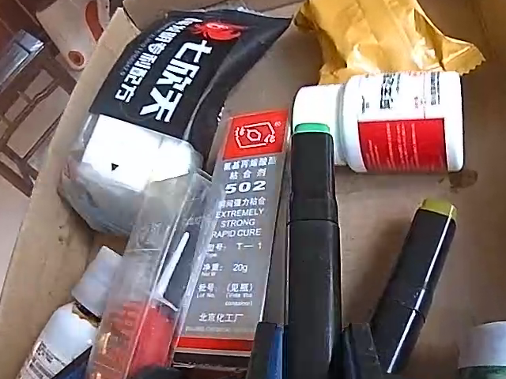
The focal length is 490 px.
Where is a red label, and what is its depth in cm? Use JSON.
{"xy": [394, 145], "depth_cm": 14.9}
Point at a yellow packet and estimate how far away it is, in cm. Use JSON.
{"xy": [368, 20], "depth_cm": 18.4}
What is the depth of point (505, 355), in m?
0.101
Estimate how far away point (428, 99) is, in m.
0.143
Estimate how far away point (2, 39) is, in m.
2.127
